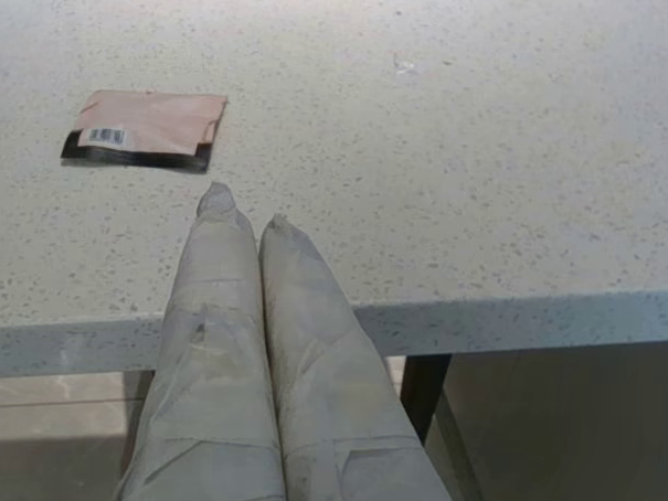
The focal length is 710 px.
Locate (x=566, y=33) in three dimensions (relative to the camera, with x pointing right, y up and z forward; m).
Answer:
(0.169, 0.161, 0.581)

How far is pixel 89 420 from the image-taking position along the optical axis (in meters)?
1.259

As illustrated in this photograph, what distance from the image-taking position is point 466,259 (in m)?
0.377

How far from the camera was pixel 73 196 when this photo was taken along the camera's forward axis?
1.262 ft

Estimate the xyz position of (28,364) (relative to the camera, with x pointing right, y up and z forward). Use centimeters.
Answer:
(-14.8, -5.5, 32.3)

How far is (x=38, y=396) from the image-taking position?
1282 mm

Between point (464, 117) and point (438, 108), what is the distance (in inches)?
0.68

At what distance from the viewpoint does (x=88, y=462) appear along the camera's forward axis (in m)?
1.193

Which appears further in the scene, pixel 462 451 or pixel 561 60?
pixel 462 451

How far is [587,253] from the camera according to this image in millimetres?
391

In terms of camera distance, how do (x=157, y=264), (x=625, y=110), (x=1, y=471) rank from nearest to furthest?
(x=157, y=264) → (x=625, y=110) → (x=1, y=471)

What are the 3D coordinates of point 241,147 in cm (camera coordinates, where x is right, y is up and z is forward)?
(-5.8, 6.3, 43.5)

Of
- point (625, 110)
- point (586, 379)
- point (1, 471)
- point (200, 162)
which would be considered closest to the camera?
point (200, 162)

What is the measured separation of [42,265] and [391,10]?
1.224ft

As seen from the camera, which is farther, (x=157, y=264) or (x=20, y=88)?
(x=20, y=88)

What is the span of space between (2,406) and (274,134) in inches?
41.90

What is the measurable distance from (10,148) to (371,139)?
22.3 cm

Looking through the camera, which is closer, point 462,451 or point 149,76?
point 149,76

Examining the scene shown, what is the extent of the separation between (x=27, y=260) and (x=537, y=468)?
825 mm

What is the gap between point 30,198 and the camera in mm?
381

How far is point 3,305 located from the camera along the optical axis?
0.317 metres

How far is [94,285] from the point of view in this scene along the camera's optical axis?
1.099 feet

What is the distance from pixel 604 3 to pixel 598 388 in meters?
0.422
